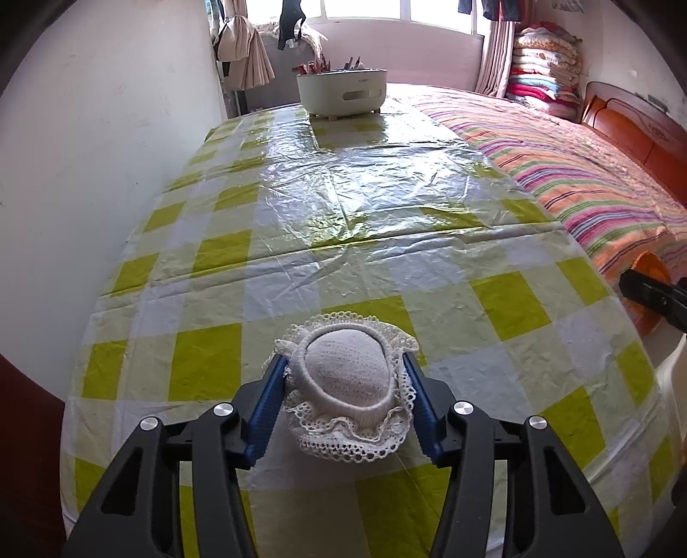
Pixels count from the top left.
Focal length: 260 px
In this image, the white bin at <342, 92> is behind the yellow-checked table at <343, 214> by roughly 20 centimetres.
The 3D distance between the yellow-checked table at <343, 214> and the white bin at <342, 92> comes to 41 centimetres.
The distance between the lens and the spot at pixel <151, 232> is 26 centimetres.
